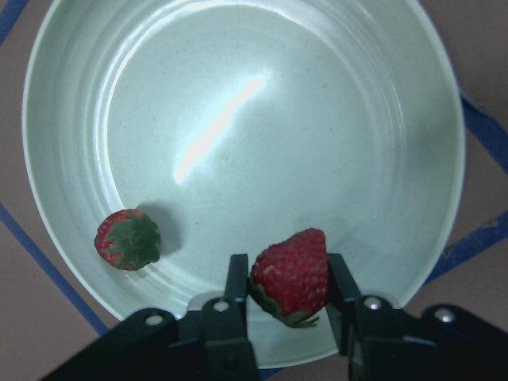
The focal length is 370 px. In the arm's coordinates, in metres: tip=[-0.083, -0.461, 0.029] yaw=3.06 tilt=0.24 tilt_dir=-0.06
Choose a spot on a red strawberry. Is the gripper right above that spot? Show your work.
Red strawberry: pixel (128, 238)
Where the gripper would land: (287, 279)
Gap right in the picture ≈ -0.076 m
Gap up in the picture ≈ 0.013 m
Picture right, in the arm's axes = (cos(yaw), sin(yaw)) = (cos(3.06), sin(3.06)) = (-0.997, 0.082)
Picture up, in the arm's axes = (-sin(yaw), cos(yaw)) = (-0.082, -0.997)
Move = gap right × picture right + gap up × picture up = -0.076 × (-0.997, 0.082) + 0.013 × (-0.082, -0.997) = (0.075, -0.019) m
Target = tip + move = (-0.083, -0.461) + (0.075, -0.019) = (-0.008, -0.480) m
Distance to move = √(0.075² + (-0.019)²) = 0.077 m
Lined up (within 0.02 m)? 0.077 ≥ 0.02, so no
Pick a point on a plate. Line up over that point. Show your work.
Plate: pixel (252, 122)
Where the gripper would land: (287, 279)
Gap right in the picture ≈ -0.020 m
Gap up in the picture ≈ 0.066 m
Picture right, in the arm's axes = (cos(yaw), sin(yaw)) = (cos(3.06), sin(3.06)) = (-0.997, 0.082)
Picture up, in the arm's axes = (-sin(yaw), cos(yaw)) = (-0.082, -0.997)
Move = gap right × picture right + gap up × picture up = -0.020 × (-0.997, 0.082) + 0.066 × (-0.082, -0.997) = (0.015, -0.067) m
Target = tip + move = (-0.083, -0.461) + (0.015, -0.067) = (-0.068, -0.528) m
Distance to move = √(0.015² + (-0.067)²) = 0.069 m
Lined up before moving (within 0.02 m)? 0.069 ≥ 0.02, so no
